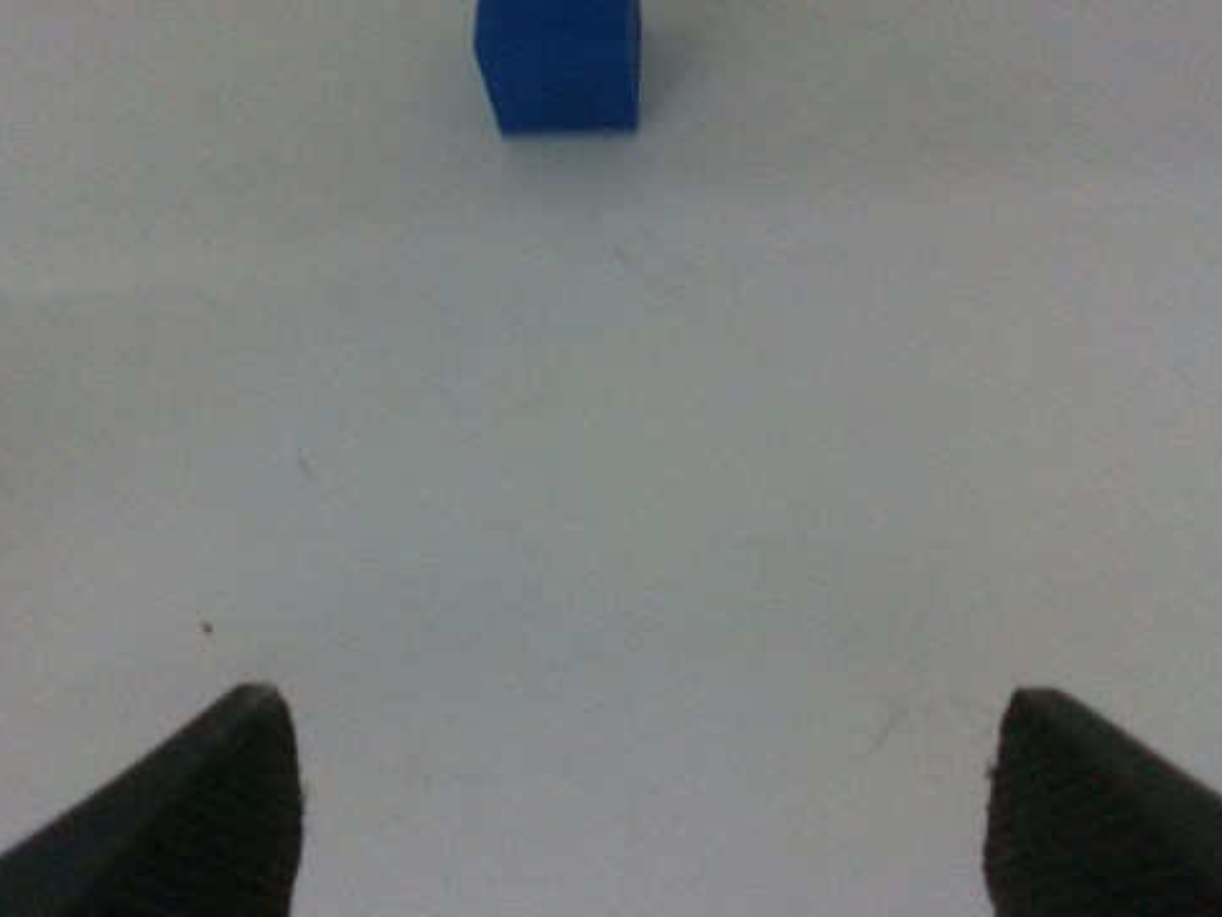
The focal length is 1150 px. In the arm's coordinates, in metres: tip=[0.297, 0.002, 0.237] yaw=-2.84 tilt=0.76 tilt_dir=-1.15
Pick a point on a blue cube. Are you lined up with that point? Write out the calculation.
Blue cube: pixel (561, 62)
Where the gripper would land, going straight down: (691, 895)
Error right in the image: about -0.032 m
Error up in the image: about 0.250 m
Image right, in the arm's axes = (cos(yaw), sin(yaw)) = (cos(-2.84), sin(-2.84)) = (-0.955, -0.297)
Image up, in the arm's axes = (-sin(yaw), cos(yaw)) = (0.297, -0.955)
Move = error right * image right + error up * image up = -0.032 * (-0.955, -0.297) + 0.250 * (0.297, -0.955) = (0.105, -0.229) m
Goal = tip + move = (0.297, 0.002) + (0.105, -0.229) = (0.402, -0.227) m
Distance to move = sqrt(0.105^2 + (-0.229)^2) = 0.252 m
Lined up (within 0.02 m)? 0.252 >= 0.02, so no
